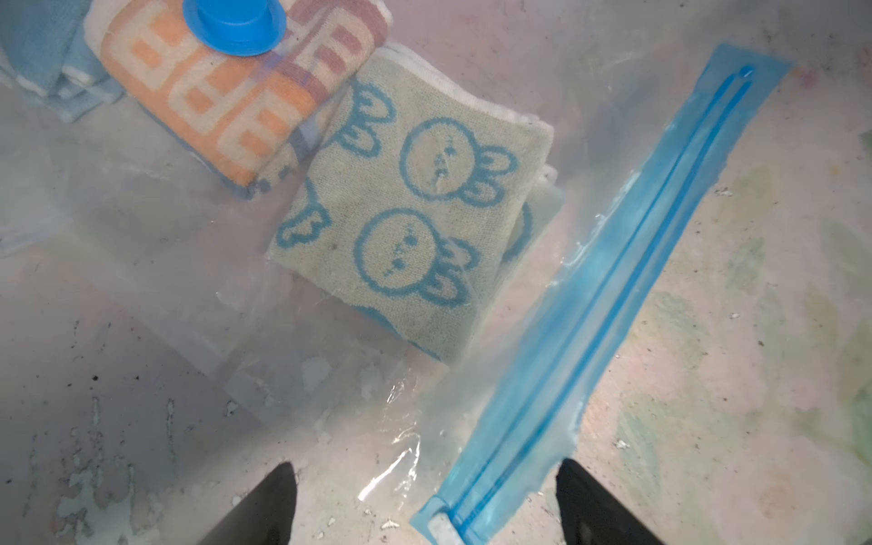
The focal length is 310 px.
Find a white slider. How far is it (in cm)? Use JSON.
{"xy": [443, 525], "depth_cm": 18.2}
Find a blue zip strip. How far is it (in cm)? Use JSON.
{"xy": [614, 282], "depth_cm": 19.7}
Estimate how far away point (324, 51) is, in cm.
18.7
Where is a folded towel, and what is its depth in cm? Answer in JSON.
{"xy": [409, 207], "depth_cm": 18.6}
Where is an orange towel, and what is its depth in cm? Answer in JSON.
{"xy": [212, 107], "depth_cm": 18.0}
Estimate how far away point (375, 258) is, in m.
0.187
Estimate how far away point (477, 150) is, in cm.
19.4
